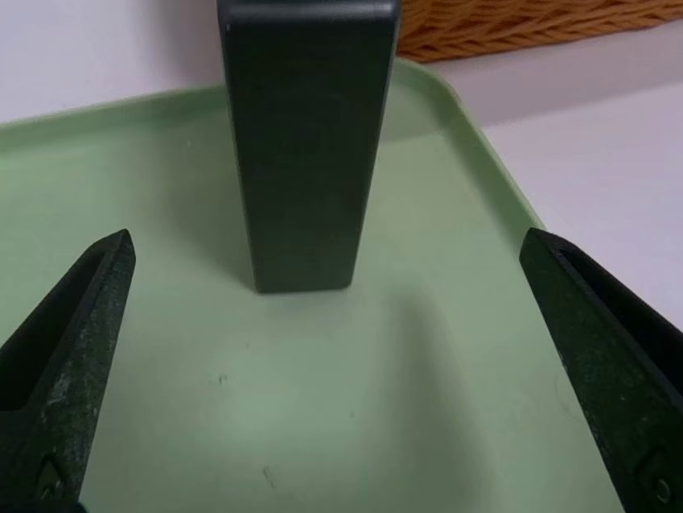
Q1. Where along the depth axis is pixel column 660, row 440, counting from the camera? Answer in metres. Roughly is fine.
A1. Approximately 0.08m

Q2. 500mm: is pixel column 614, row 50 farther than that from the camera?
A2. No

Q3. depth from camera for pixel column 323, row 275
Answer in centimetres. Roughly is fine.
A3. Approximately 17cm

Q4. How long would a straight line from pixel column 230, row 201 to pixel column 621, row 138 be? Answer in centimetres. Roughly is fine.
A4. Approximately 17cm

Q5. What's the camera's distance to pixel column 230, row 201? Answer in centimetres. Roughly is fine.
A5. Approximately 19cm

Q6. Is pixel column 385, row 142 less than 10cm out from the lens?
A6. No

